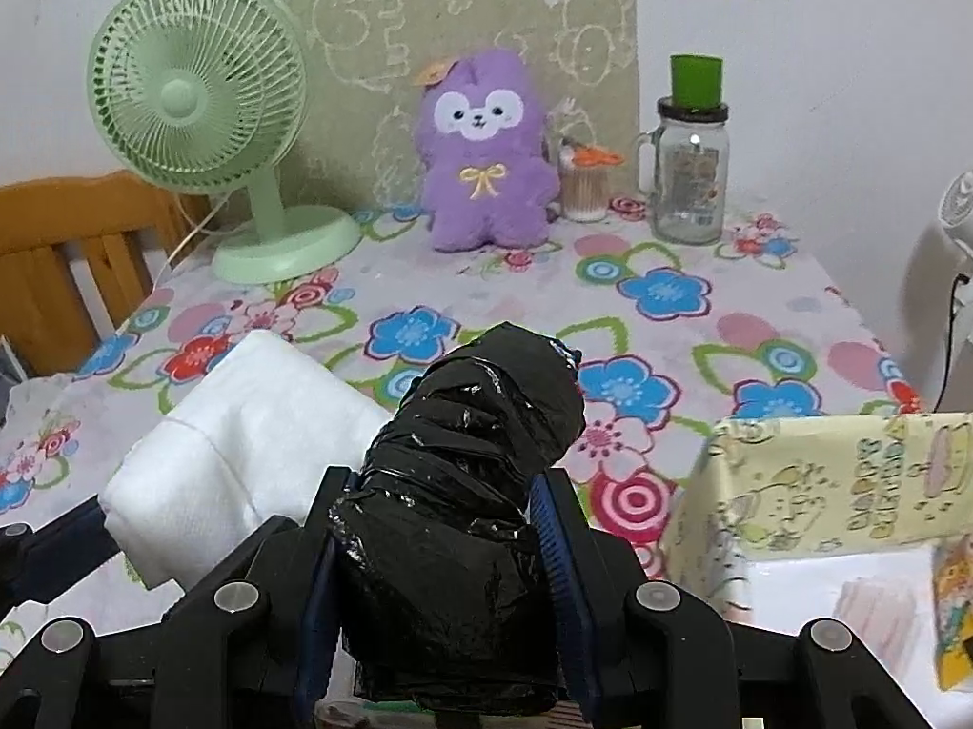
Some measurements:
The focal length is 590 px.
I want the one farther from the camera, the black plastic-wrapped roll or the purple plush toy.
purple plush toy
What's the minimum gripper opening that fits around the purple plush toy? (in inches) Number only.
4.9
